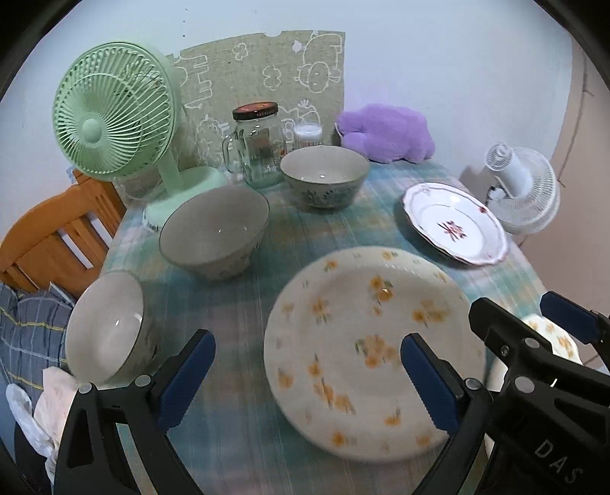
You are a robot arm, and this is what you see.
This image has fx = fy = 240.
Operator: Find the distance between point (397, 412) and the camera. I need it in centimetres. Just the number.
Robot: 15.7
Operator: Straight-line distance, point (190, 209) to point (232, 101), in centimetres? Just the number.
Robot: 27.4
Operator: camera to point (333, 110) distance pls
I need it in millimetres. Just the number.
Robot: 418
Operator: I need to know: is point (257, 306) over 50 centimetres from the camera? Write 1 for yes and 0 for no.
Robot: 0
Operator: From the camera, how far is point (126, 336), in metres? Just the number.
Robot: 0.217
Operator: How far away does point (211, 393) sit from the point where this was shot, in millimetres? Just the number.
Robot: 185
